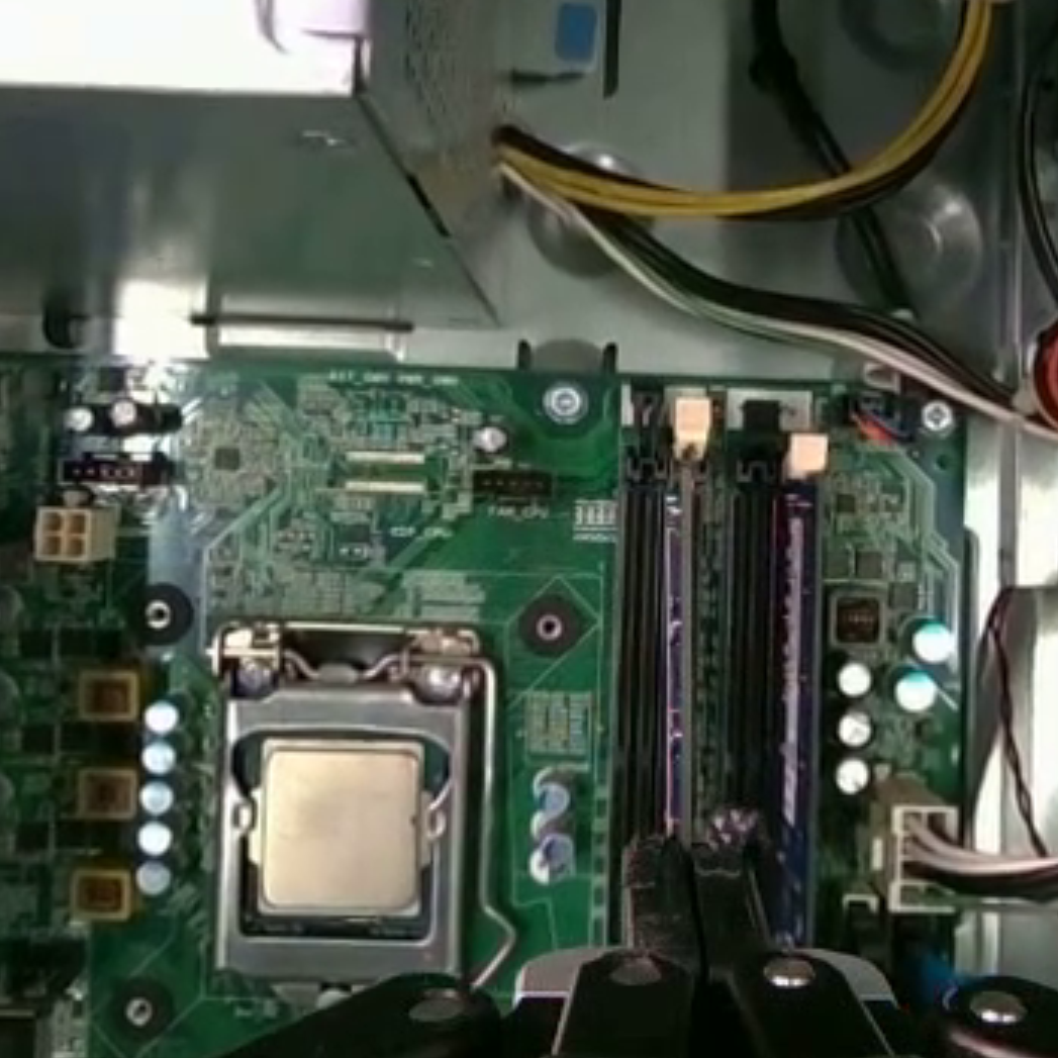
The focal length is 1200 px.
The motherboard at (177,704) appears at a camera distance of 8.9 in.
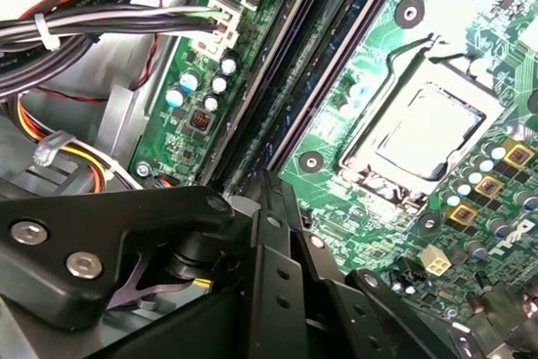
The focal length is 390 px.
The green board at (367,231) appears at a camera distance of 8.4 in.
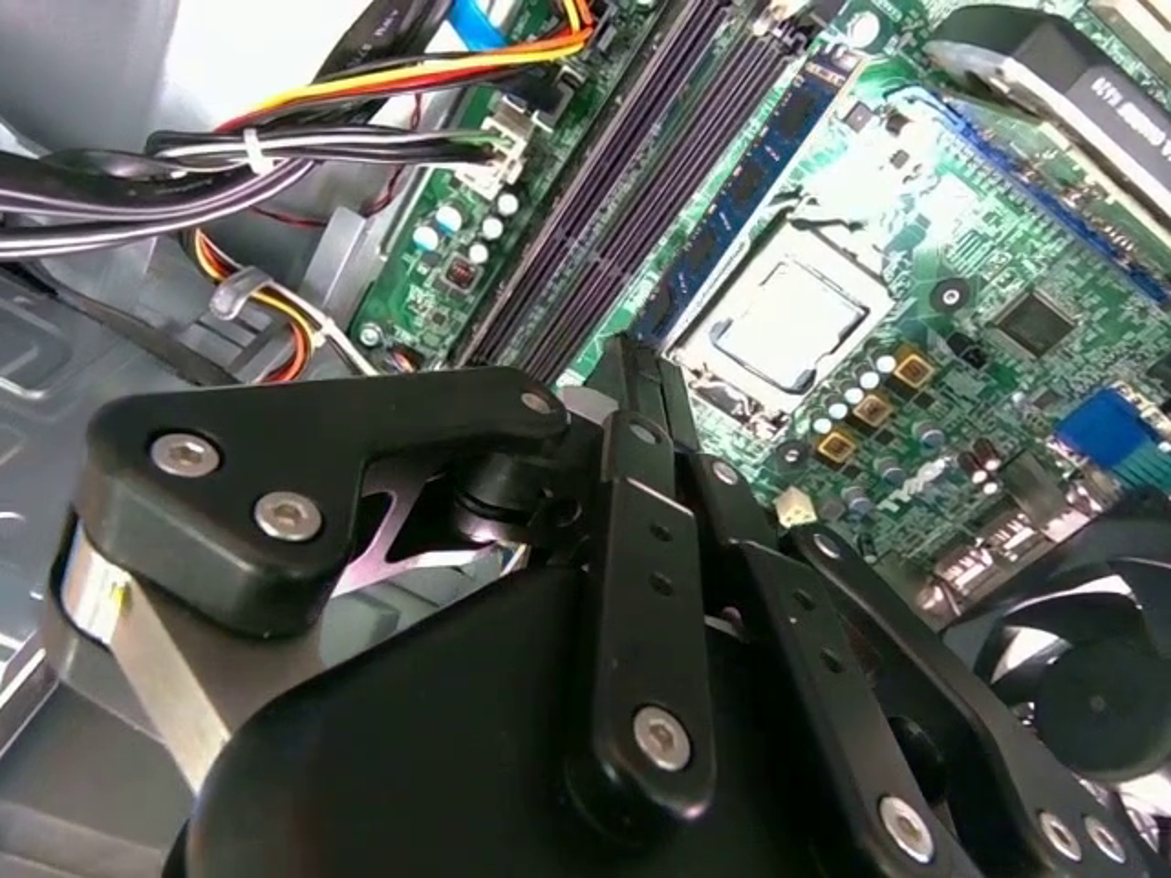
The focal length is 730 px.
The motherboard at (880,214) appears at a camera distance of 8.5 in.
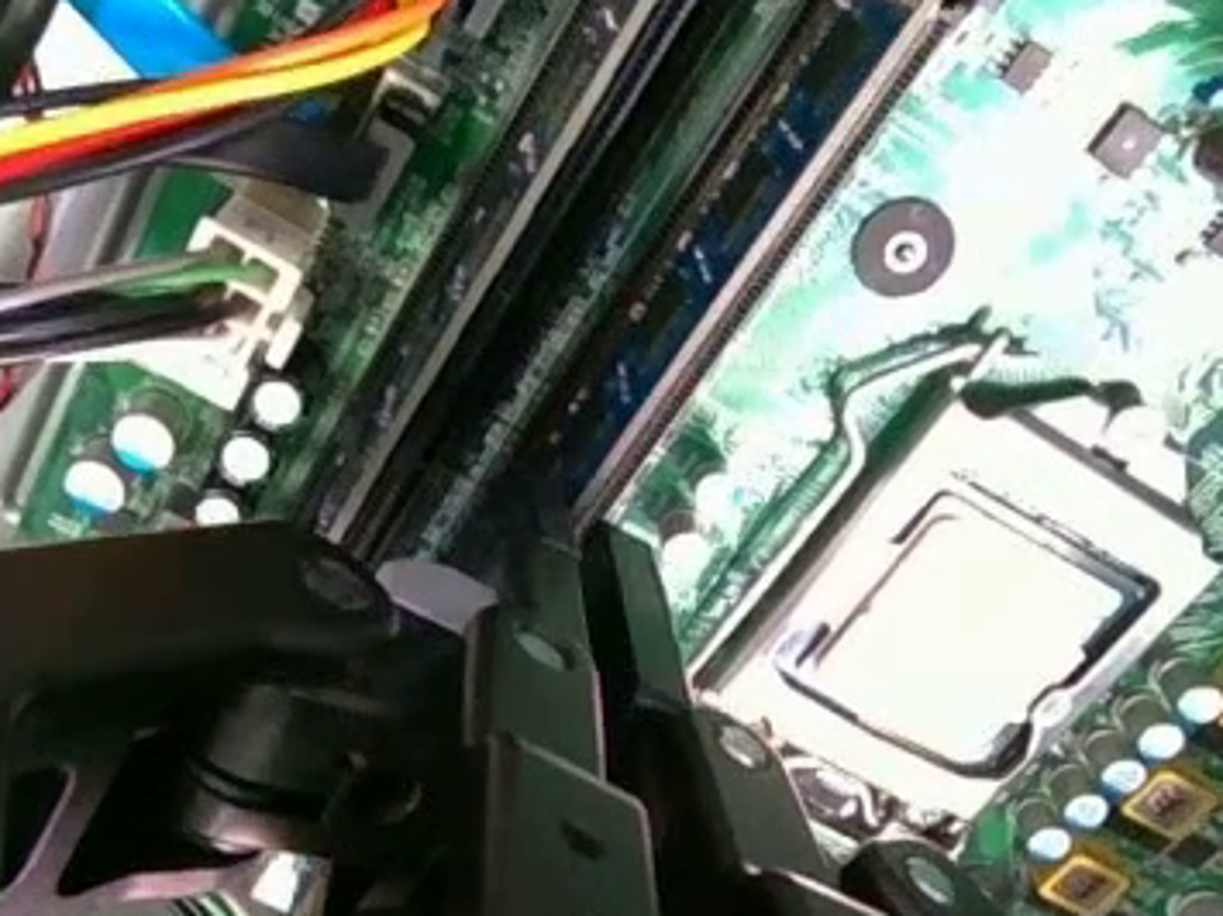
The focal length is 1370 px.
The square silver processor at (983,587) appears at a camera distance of 7.1 in.
